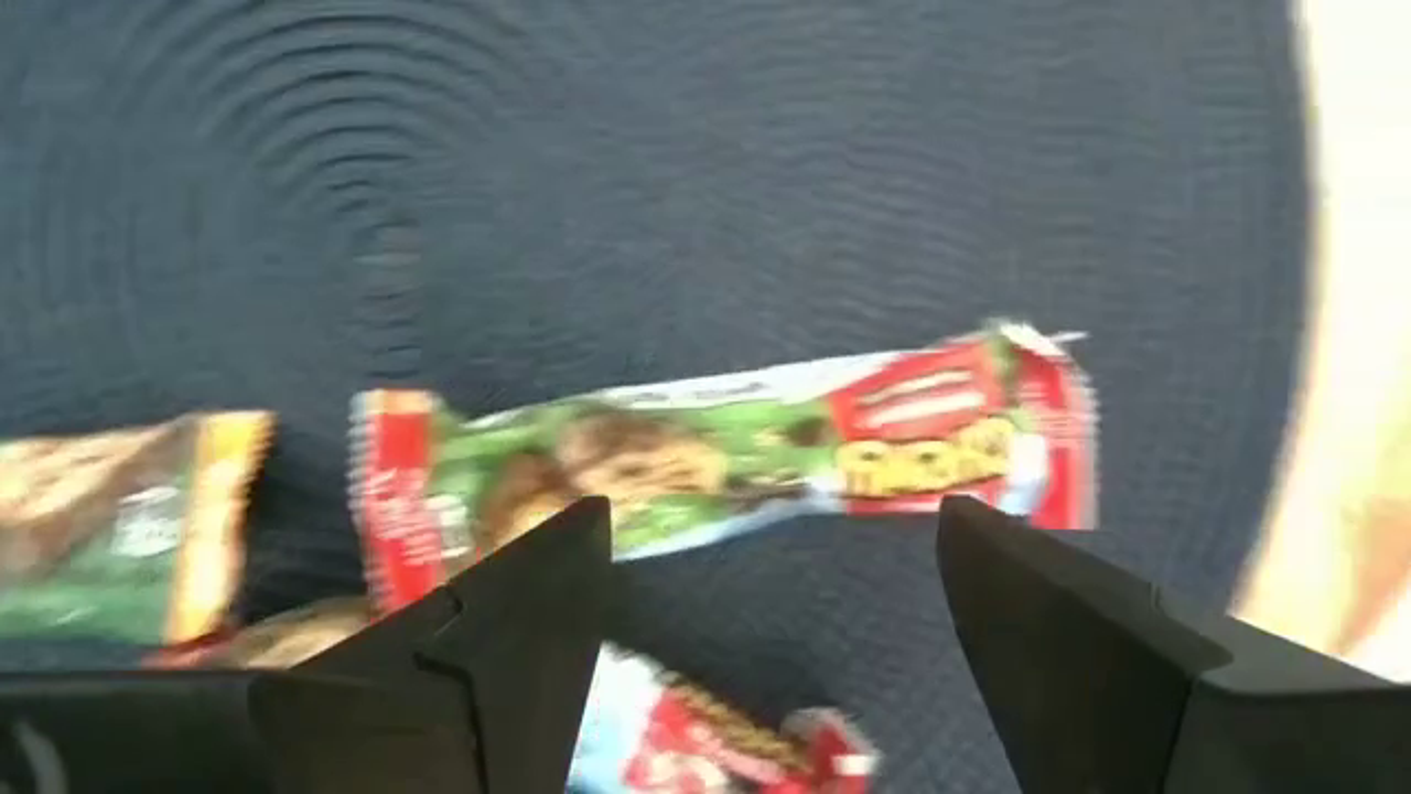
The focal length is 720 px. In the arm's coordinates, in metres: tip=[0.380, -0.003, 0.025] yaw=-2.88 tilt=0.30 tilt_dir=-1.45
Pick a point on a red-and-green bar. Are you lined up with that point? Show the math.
Red-and-green bar: at (728, 462)
Where the gripper would land: (762, 500)
Error right in the picture ≈ -0.006 m
Error up in the picture ≈ 0.007 m
Picture right, in the arm's axes = (cos(yaw), sin(yaw)) = (cos(-2.88), sin(-2.88)) = (-0.966, -0.259)
Picture up, in the arm's axes = (-sin(yaw), cos(yaw)) = (0.259, -0.966)
Move = error right * picture right + error up * picture up = -0.006 * (-0.966, -0.259) + 0.007 * (0.259, -0.966) = (0.008, -0.005) m
Goal = tip + move = (0.380, -0.003) + (0.008, -0.005) = (0.388, -0.008) m
Distance to move = sqrt(0.008^2 + (-0.005)^2) = 0.009 m
Lined up (within 0.02 m)? 0.009 < 0.02, so yes
